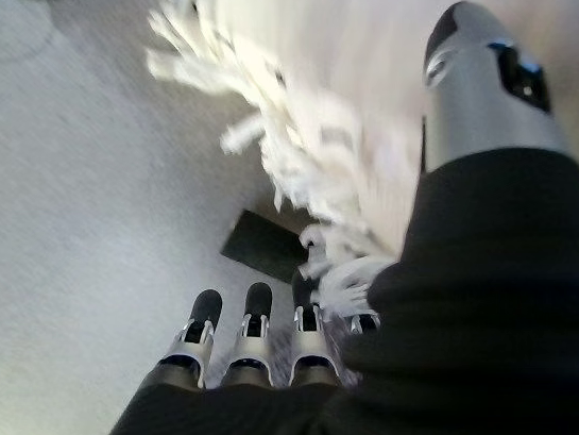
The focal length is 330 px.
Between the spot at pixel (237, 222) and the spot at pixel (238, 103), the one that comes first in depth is the spot at pixel (238, 103).
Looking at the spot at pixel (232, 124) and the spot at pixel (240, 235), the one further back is the spot at pixel (240, 235).
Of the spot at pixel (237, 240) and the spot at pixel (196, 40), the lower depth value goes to the spot at pixel (196, 40).
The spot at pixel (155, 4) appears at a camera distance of eleven inches.
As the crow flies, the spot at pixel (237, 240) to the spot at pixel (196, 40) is nine inches.
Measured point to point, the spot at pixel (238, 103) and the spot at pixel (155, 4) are four inches apart.
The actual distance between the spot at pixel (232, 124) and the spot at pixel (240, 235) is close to six inches.
